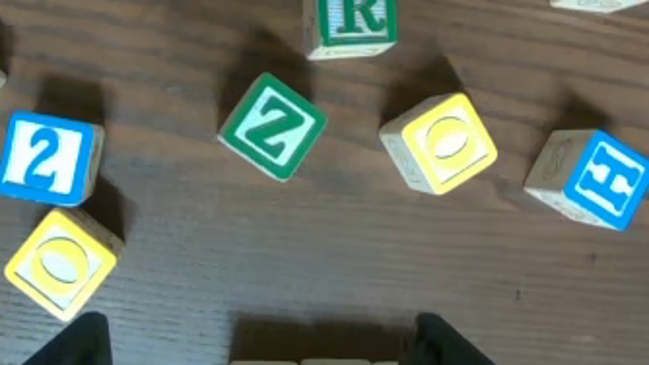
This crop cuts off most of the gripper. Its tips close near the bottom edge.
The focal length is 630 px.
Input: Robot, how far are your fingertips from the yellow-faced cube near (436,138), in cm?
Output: 16.2
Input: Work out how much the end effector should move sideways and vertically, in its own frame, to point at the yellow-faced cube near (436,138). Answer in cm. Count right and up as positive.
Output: [7.0, -3.7]
